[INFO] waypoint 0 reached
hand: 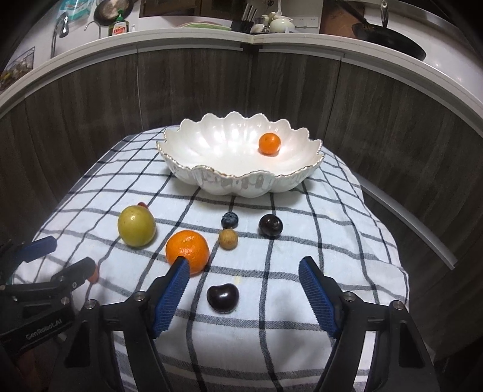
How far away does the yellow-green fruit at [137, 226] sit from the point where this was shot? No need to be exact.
18 centimeters

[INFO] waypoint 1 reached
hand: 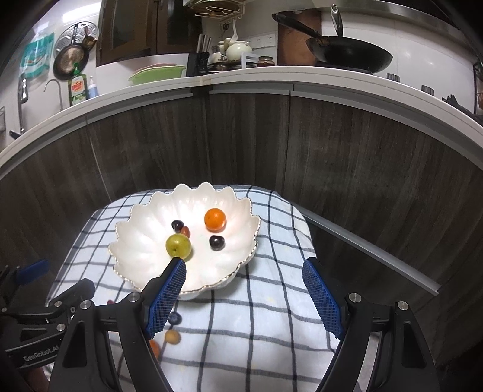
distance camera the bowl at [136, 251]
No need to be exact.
32 centimeters

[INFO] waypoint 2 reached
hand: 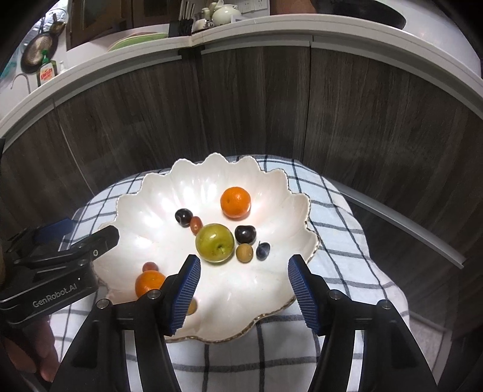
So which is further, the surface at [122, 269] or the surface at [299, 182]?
the surface at [299, 182]

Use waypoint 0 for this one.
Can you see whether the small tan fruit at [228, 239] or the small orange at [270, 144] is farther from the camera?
the small orange

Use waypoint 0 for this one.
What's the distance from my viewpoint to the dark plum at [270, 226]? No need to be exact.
21 centimeters

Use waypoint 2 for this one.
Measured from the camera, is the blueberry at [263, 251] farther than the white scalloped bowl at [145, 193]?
nope

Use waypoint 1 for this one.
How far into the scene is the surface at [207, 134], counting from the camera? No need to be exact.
71 centimeters

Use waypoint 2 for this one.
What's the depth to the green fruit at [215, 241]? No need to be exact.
21 centimeters

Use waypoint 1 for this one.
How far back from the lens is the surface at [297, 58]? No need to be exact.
72 centimeters

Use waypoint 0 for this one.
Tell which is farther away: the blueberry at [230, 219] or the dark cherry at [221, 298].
the blueberry

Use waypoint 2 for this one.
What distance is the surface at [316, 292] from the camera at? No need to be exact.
8 centimeters

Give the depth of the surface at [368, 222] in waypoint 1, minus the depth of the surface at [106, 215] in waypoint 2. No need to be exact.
7 centimeters

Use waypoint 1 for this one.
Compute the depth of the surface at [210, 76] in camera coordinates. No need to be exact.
51 centimeters

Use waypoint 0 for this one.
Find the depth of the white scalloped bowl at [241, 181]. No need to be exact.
21 centimeters

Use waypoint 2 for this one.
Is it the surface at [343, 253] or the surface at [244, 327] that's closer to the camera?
the surface at [244, 327]

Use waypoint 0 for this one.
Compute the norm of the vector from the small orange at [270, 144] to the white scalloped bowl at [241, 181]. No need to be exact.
18 centimeters

